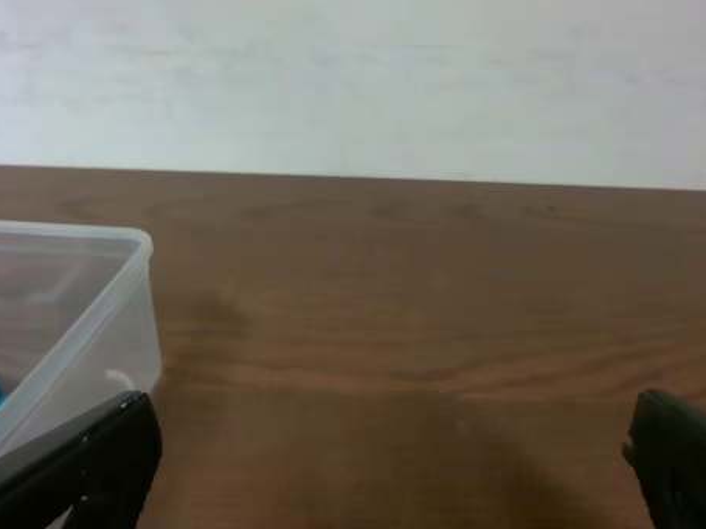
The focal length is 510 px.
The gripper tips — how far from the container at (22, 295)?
About 0.346 m
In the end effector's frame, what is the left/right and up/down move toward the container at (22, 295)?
Left by 0.247 m and down by 0.099 m
